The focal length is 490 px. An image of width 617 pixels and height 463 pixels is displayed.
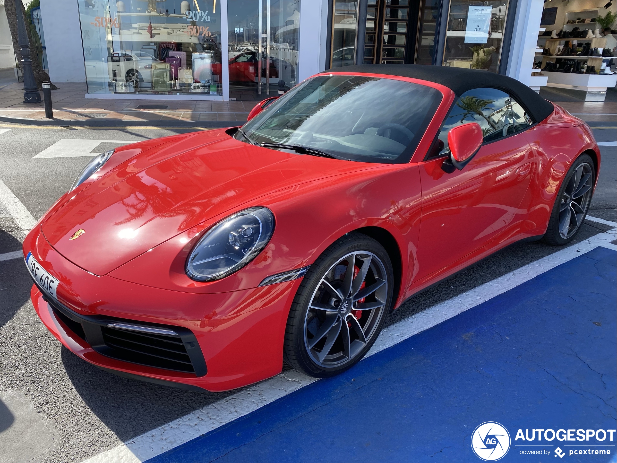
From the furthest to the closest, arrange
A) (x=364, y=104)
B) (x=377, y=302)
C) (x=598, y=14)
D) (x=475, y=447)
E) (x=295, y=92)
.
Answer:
(x=598, y=14) > (x=295, y=92) > (x=364, y=104) > (x=377, y=302) > (x=475, y=447)

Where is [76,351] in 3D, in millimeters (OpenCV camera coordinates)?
(-985, 511, 2098)

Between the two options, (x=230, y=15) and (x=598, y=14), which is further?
(x=598, y=14)

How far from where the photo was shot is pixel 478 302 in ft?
10.4

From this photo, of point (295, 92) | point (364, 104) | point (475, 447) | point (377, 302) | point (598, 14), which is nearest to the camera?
point (475, 447)

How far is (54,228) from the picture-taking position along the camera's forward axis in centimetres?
239

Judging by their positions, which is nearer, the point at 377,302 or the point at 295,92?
the point at 377,302

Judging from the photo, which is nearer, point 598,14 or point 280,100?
point 280,100

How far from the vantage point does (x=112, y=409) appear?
2188mm

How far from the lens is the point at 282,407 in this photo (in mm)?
2244

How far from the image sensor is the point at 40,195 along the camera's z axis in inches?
192

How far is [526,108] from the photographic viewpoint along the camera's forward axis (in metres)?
3.40

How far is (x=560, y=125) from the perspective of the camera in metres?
3.60

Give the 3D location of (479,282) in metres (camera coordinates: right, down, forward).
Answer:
(1.19, 0.35, 3.45)

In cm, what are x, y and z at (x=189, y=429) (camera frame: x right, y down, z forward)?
(-51, 84, 210)

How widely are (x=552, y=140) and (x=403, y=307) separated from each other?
5.28 ft

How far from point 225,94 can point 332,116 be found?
10574 millimetres

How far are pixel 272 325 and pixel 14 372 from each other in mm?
1367

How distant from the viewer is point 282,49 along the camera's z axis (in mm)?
13570

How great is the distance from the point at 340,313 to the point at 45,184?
4162mm

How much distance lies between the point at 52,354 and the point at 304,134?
1.82 m

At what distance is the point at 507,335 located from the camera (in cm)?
281

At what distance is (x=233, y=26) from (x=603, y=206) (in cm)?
1107
